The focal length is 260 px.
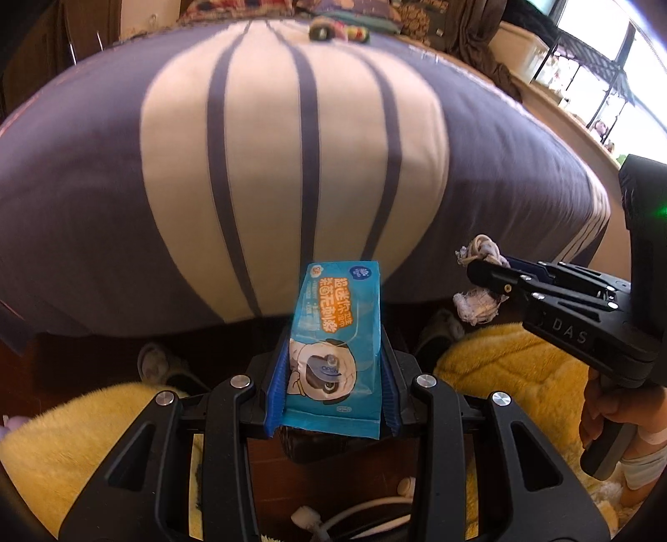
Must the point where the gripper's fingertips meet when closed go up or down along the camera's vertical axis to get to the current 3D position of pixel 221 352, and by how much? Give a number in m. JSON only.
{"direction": "down", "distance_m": 0.136}

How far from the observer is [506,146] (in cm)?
17.8

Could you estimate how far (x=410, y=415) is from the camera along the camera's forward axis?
0.214 ft

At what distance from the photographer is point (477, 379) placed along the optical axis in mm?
342

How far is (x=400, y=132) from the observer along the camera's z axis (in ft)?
0.47

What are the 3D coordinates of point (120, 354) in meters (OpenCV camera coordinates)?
(-0.454, 0.180, 0.382)

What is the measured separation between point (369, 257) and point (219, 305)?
15.6 cm

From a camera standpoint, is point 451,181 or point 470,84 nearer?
point 451,181

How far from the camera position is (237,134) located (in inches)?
4.68

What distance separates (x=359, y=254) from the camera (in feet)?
0.70

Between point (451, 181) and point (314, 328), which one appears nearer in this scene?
point (314, 328)

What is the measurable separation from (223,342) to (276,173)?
1.487 feet

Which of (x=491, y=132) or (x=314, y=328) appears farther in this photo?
(x=491, y=132)

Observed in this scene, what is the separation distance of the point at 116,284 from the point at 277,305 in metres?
0.17

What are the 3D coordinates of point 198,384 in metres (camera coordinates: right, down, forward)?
(-0.252, 0.212, 0.394)

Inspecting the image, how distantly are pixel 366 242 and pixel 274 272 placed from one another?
0.256 ft

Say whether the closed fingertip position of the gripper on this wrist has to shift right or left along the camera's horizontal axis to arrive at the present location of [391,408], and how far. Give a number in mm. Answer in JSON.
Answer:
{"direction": "right", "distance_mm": 19}

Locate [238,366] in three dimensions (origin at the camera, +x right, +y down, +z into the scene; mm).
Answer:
(-196, 197, 472)

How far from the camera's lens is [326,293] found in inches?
4.92

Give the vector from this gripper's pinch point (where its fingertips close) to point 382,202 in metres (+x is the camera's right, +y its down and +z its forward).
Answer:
(0.032, -0.080, 0.037)

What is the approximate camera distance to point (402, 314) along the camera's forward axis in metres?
0.59

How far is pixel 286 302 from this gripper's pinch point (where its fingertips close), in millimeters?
150

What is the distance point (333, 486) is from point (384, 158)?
549 millimetres

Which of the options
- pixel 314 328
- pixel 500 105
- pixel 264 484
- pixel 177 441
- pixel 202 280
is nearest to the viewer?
pixel 177 441

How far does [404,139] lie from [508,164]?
0.12 m

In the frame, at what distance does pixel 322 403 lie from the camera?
0.09 meters

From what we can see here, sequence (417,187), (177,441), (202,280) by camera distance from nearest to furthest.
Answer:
(177,441), (417,187), (202,280)
